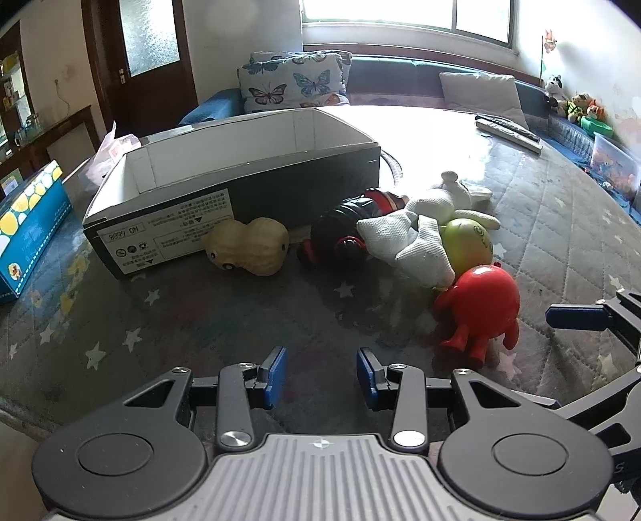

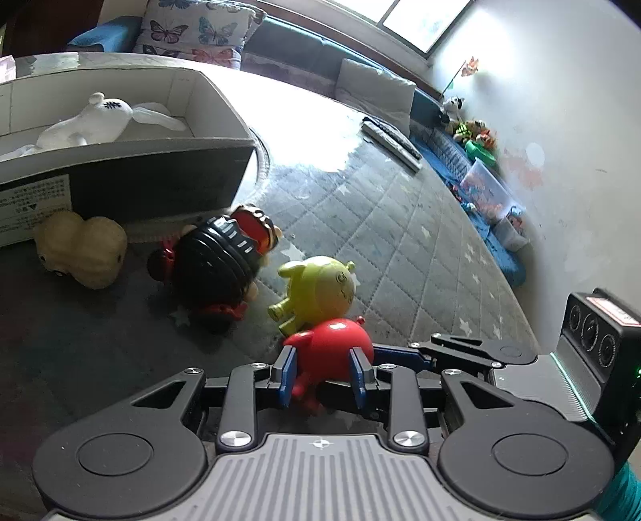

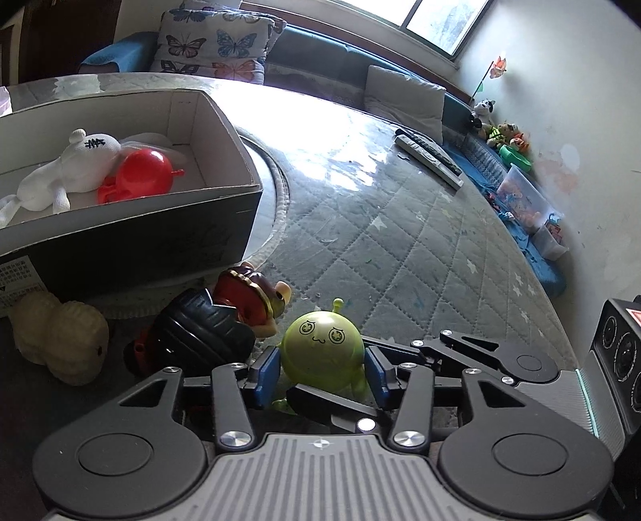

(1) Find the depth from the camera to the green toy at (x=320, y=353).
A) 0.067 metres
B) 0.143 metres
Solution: B
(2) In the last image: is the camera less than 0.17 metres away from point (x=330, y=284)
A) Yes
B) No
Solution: B
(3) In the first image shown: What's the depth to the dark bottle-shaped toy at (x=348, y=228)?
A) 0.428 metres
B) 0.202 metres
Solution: B
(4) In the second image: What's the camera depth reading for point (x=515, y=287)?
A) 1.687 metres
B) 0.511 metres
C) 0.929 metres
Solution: A
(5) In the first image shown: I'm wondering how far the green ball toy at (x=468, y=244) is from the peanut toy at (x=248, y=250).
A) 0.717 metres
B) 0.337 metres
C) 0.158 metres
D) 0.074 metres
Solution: C
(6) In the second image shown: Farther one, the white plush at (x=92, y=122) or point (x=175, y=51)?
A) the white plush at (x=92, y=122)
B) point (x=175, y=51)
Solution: B
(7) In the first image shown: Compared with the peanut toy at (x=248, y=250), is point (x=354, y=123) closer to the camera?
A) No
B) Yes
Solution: A
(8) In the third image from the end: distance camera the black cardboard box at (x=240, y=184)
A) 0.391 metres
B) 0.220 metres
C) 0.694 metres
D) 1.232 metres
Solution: B
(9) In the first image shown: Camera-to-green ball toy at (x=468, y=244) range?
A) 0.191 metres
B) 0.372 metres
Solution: A
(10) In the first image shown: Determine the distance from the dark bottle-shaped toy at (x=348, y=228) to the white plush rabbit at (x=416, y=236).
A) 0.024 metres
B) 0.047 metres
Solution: B
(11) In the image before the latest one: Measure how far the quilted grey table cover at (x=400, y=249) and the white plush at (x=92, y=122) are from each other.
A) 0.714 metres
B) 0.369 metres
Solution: B
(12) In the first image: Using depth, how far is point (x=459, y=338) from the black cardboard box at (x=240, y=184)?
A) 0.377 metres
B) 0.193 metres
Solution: B
